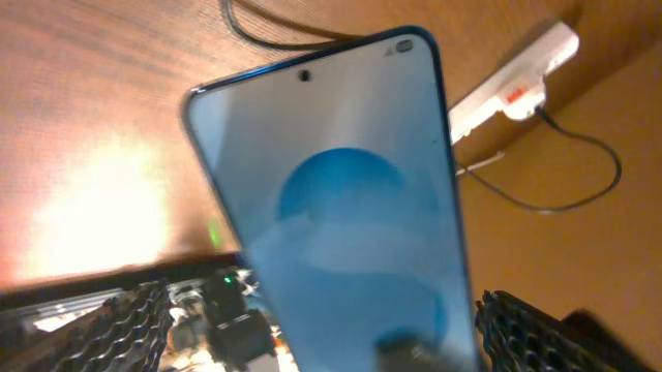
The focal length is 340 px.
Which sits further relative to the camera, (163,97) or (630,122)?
(630,122)

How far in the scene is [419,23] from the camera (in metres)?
0.275

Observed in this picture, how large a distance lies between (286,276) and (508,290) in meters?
0.796

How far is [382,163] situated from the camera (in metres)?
0.101

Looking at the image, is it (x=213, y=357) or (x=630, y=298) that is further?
(x=630, y=298)

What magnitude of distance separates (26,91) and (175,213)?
0.196 m

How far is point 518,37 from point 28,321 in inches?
24.64

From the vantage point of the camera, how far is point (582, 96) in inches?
27.67

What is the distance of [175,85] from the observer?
21.8 centimetres

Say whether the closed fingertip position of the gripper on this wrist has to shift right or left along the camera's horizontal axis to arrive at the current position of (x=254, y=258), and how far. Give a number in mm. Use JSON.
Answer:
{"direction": "left", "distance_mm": 25}

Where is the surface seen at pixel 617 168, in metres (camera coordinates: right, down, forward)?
(0.566, -0.035, 0.659)

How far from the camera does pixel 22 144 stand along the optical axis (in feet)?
0.670

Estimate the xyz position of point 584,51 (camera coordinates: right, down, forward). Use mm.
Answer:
(378, -202, 495)

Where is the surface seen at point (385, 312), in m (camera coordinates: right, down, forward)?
(0.020, 0.046, 0.123)

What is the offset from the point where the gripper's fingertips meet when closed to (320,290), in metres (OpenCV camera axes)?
(-0.003, 0.003, 0.022)

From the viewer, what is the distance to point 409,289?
0.120m

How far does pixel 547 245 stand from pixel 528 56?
1.593 feet

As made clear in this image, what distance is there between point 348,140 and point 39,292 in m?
0.434

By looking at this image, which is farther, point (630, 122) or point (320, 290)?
point (630, 122)

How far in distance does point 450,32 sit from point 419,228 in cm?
26.0

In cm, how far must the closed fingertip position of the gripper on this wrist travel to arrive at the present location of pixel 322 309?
2.7

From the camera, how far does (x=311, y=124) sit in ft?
0.313

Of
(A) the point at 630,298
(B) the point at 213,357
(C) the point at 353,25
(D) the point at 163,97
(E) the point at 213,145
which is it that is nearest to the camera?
(E) the point at 213,145

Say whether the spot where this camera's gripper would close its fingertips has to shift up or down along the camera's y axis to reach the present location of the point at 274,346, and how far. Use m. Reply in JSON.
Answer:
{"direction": "down", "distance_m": 0.199}

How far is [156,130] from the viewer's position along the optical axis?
244 mm

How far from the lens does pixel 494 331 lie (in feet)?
0.309

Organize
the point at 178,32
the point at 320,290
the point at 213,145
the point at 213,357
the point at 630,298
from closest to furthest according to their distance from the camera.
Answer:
the point at 213,145 < the point at 320,290 < the point at 178,32 < the point at 213,357 < the point at 630,298
